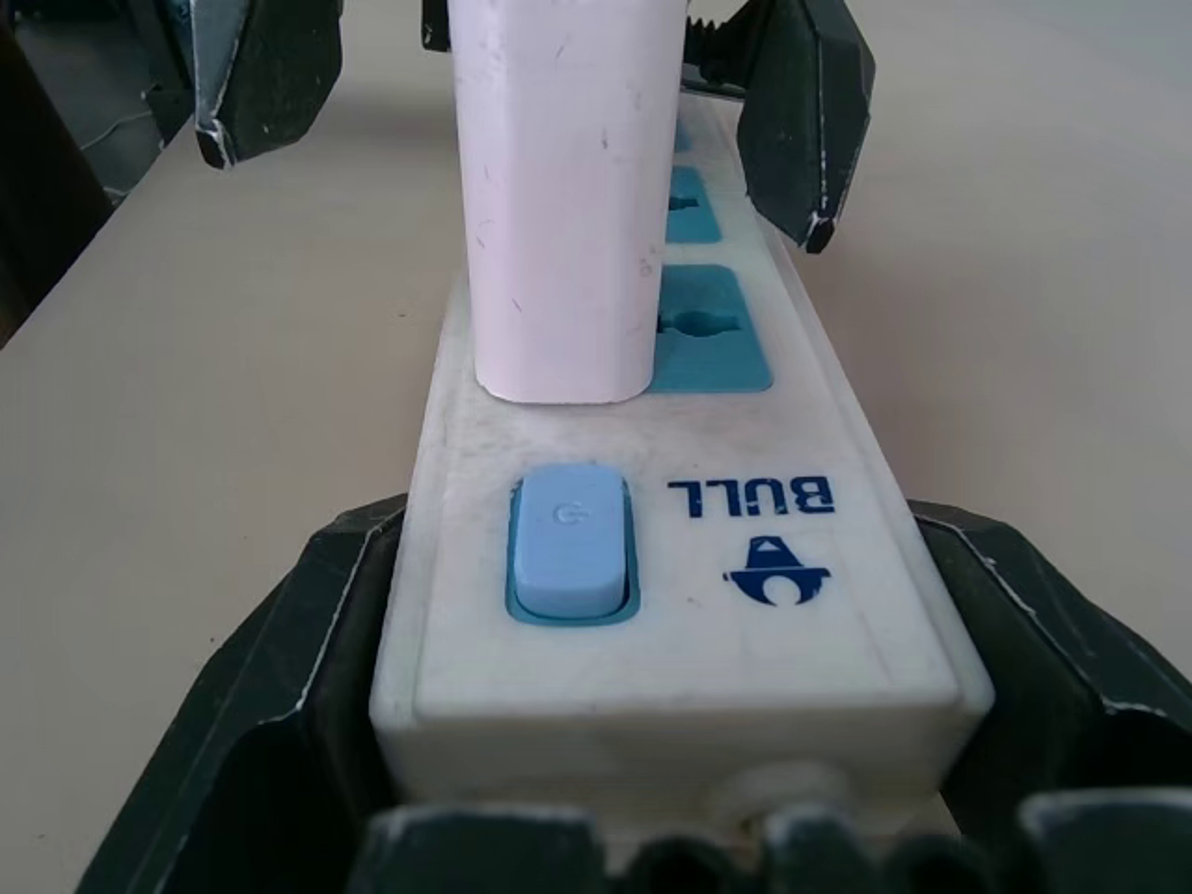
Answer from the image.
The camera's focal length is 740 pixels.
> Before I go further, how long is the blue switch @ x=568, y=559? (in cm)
1.6 centimeters.
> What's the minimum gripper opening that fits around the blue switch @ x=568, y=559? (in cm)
1.1 centimeters.
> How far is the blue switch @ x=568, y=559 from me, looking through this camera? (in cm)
6.9 centimeters.
